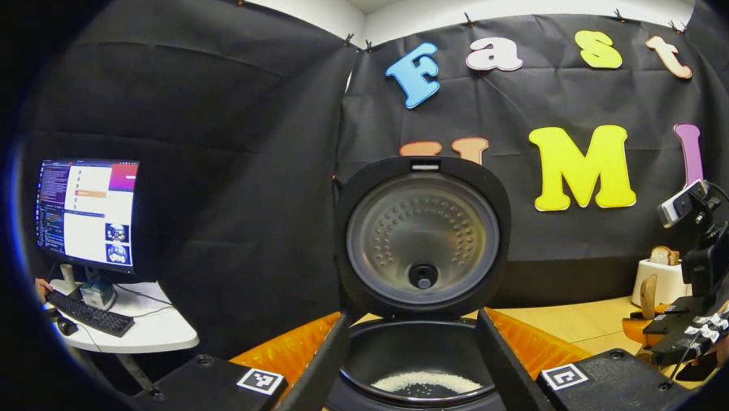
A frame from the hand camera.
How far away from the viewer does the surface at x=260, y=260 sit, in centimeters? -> 81.5cm
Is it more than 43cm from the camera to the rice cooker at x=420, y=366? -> no
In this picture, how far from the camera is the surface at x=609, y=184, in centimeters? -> 46.8cm
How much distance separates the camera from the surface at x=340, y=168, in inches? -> 40.0in
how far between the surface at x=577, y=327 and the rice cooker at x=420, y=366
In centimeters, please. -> 42.3cm
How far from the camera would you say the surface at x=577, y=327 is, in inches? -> 14.8in
